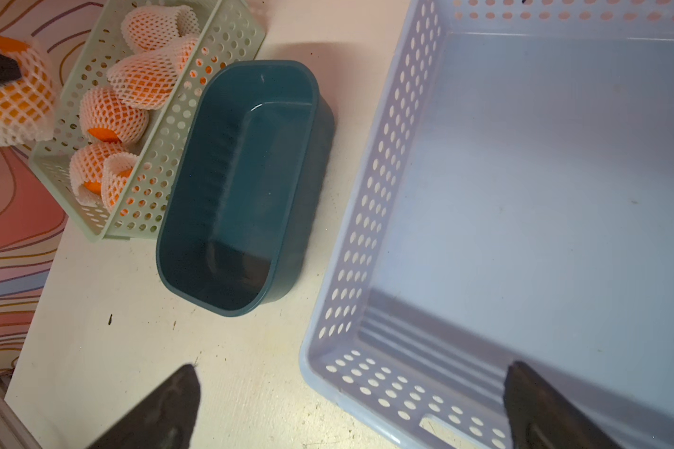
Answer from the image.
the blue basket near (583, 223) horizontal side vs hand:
right
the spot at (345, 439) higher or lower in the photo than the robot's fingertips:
lower
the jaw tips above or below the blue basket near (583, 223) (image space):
below
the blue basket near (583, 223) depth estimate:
25.2 centimetres
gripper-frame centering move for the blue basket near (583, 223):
18.0 centimetres to the right / 4.0 centimetres down
